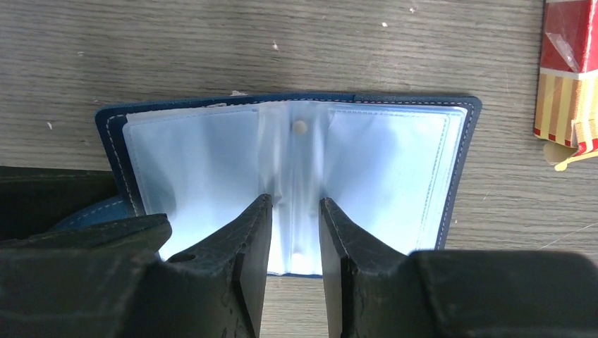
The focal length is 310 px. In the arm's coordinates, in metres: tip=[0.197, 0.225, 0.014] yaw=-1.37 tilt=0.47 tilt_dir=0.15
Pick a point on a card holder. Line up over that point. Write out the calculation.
Card holder: pixel (206, 153)
Where the gripper would land: (294, 203)
Offset right in the picture ≈ -0.039 m
Offset up in the picture ≈ 0.028 m
Picture right, in the arm's axes = (cos(yaw), sin(yaw)) = (cos(-1.37), sin(-1.37)) = (0.199, -0.980)
Picture up, in the arm's axes = (-sin(yaw), cos(yaw)) = (0.980, 0.199)
Move = offset right × picture right + offset up × picture up = -0.039 × (0.199, -0.980) + 0.028 × (0.980, 0.199) = (0.020, 0.044) m
Goal = tip + move = (0.197, 0.225) + (0.020, 0.044) = (0.217, 0.269) m
Length of the move = √(0.020² + 0.044²) = 0.048 m
Already lined up (within 0.02 m)? 0.048 ≥ 0.02, so no
